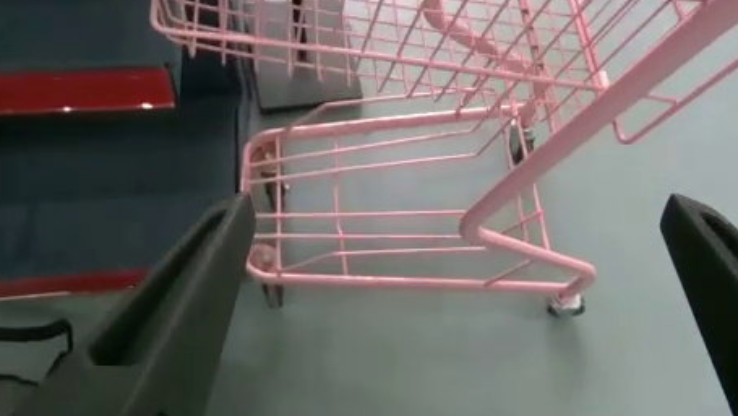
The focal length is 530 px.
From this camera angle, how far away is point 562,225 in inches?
44.37

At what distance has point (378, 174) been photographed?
1.078m

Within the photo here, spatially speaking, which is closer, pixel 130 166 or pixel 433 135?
pixel 130 166

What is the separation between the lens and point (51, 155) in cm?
94.1

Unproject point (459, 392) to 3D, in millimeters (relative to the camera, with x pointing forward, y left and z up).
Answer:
(951, -166, -336)

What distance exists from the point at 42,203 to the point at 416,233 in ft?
2.054

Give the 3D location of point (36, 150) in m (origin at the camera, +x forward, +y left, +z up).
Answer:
(0.942, 0.549, 0.094)

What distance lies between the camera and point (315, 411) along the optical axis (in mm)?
923

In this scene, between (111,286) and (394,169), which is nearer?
(111,286)

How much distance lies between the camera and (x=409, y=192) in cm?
106.5

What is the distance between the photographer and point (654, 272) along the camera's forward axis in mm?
1095

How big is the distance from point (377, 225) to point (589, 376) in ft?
1.644

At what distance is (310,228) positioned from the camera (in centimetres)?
100.4

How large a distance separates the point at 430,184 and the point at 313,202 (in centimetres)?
23.6

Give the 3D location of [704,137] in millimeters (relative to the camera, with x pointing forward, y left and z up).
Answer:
(1264, -831, 175)

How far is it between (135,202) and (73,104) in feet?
1.207

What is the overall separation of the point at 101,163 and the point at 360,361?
21.90 inches

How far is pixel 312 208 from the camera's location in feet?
3.390

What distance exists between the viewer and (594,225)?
1.133 meters

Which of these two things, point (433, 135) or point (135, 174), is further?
point (433, 135)

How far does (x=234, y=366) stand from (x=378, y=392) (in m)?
0.257
